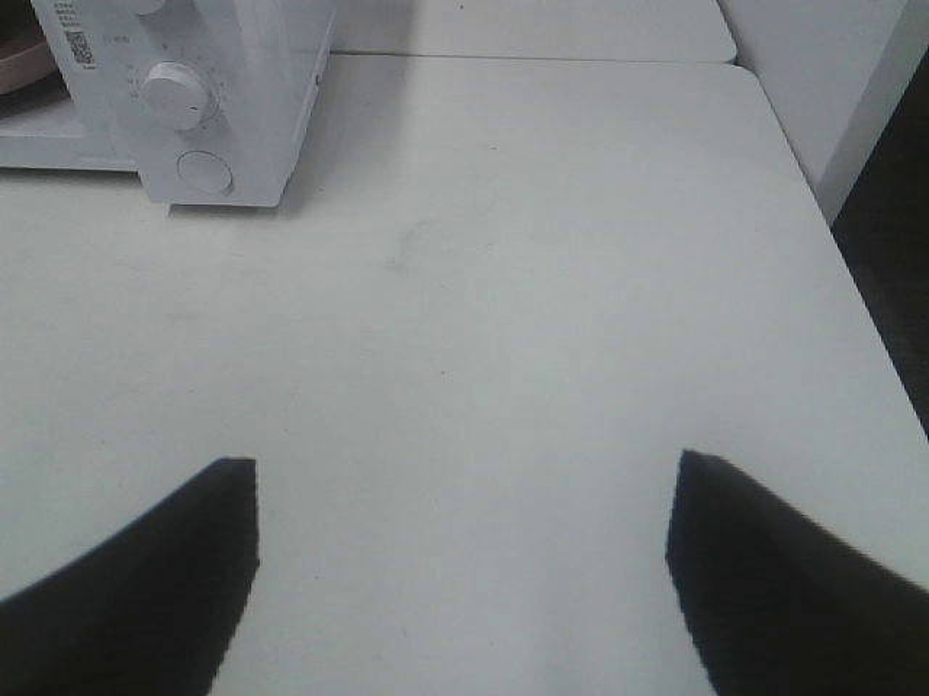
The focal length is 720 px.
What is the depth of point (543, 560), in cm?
36.0
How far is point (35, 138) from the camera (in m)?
0.48
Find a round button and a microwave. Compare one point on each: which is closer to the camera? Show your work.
Round button: at (205, 170), depth ≈ 49.3 cm
Microwave: at (182, 93), depth ≈ 43.2 cm
Compare the depths: 43.2 < 49.3
Answer: microwave
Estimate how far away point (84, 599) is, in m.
0.08
